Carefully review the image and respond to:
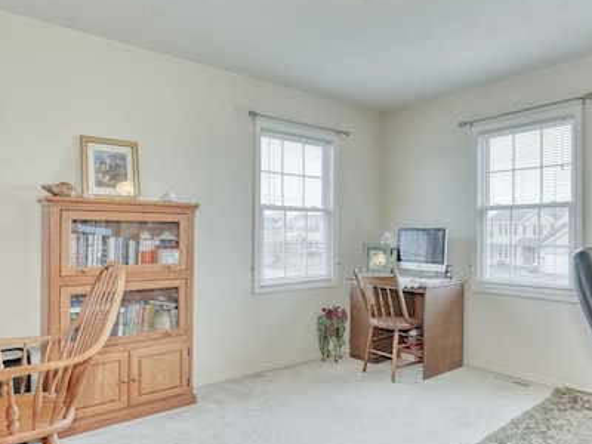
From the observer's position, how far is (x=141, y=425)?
9.48 feet

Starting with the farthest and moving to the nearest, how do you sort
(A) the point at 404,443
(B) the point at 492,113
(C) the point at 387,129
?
(C) the point at 387,129
(B) the point at 492,113
(A) the point at 404,443

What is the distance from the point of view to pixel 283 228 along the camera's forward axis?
422 cm

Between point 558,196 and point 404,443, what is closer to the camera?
point 404,443

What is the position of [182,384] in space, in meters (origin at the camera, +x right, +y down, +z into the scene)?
(-0.75, 1.10, 3.21)

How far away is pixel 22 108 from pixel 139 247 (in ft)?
3.59

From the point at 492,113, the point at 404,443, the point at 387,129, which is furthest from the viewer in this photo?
the point at 387,129

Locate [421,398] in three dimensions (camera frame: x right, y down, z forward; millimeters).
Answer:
(902, 1265, 3183)

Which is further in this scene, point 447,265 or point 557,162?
point 447,265

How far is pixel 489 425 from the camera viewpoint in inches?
105

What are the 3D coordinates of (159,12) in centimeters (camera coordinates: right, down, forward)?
(-81, -126, 286)

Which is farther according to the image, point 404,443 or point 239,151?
point 239,151

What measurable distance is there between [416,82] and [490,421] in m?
2.73

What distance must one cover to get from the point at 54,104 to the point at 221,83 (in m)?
1.24

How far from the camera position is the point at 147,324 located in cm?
318

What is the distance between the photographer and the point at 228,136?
152 inches

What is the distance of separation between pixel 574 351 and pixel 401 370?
4.52 ft

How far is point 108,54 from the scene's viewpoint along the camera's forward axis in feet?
10.9

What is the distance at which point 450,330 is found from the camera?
3873 mm

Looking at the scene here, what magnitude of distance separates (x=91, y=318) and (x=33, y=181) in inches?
47.9

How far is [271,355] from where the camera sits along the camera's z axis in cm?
406

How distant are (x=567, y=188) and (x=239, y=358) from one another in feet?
9.76

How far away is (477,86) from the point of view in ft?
13.0
